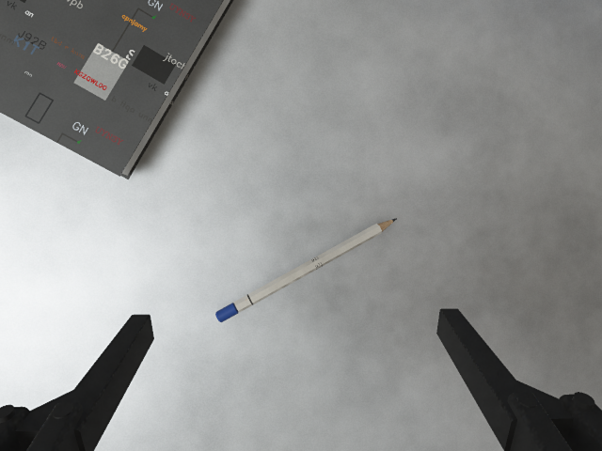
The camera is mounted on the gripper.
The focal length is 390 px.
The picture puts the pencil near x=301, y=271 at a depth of 9.7 in.
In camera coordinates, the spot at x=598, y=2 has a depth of 11.4 in.
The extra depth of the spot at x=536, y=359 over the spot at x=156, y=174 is 1.7 in.
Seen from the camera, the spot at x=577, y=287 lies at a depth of 11.4 in.
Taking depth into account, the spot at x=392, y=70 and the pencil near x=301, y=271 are 5.9 in apart.
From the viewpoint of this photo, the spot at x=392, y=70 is 10.4 in away.
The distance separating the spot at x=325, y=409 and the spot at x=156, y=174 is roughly 7.4 in.
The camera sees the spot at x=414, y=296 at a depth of 10.5 in.
